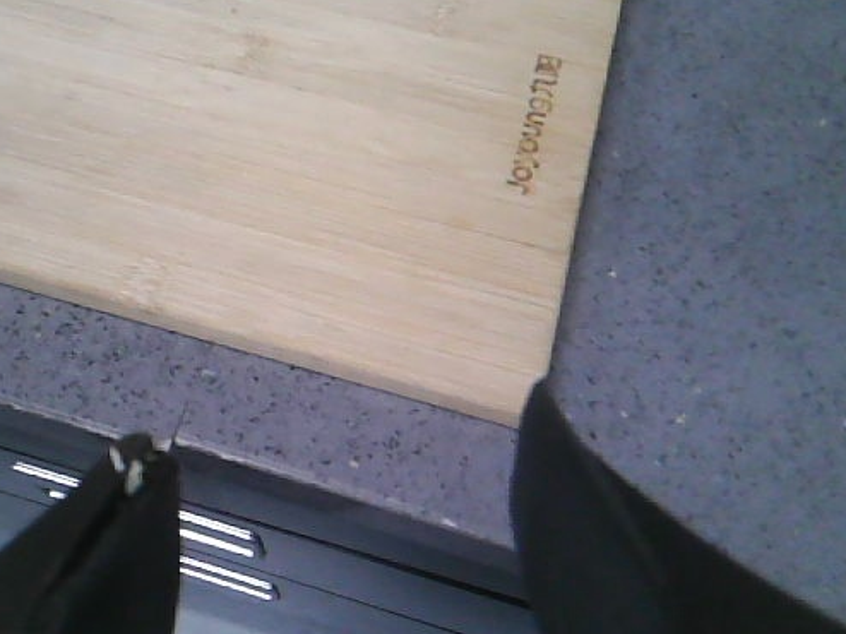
### For alignment with the wooden cutting board located at x=211, y=107, how much vertical motion in the tool frame does the gripper need in mm? Number only. Positive means up.
+9

### Left or right of the claw is the wooden cutting board located at x=211, y=107?
left

### Tell me the along-axis distance from the gripper's tips to the wooden cutting board located at x=211, y=107. Report lengths in mm. Number only.
239

